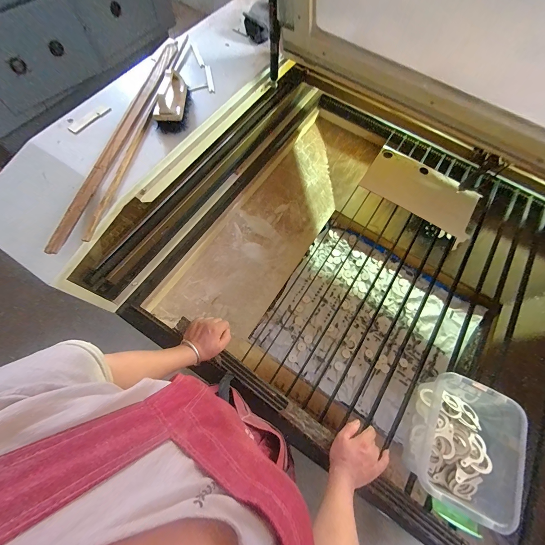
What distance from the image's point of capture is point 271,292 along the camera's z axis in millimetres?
931

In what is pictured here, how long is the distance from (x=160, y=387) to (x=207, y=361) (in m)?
0.320

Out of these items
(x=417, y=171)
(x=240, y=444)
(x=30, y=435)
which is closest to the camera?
(x=30, y=435)

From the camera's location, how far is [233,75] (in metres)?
0.615

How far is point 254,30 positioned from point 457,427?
1.063m

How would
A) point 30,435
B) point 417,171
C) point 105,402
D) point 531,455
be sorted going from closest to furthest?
point 30,435, point 105,402, point 531,455, point 417,171

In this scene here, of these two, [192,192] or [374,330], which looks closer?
[192,192]

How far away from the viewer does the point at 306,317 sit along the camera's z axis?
0.991m

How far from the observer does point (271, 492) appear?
25.9 centimetres

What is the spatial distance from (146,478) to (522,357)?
3.255 ft

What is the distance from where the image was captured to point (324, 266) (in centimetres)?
106.0

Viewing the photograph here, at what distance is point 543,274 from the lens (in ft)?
3.025

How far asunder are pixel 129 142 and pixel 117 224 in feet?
0.894

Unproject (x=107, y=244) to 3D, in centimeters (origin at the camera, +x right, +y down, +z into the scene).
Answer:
(-46.3, -7.9, 71.8)

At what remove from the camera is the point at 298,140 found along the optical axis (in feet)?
3.296

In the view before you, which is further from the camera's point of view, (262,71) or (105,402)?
(262,71)

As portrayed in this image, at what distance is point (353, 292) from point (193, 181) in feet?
2.326

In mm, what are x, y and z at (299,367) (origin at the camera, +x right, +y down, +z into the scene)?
(95, 338, 912)

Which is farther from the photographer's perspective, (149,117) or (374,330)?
(374,330)

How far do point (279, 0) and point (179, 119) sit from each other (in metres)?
0.325

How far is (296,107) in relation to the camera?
0.947 meters

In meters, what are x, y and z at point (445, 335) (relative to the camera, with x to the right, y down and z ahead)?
(0.665, 0.241, 0.984)

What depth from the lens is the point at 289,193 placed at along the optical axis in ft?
3.245
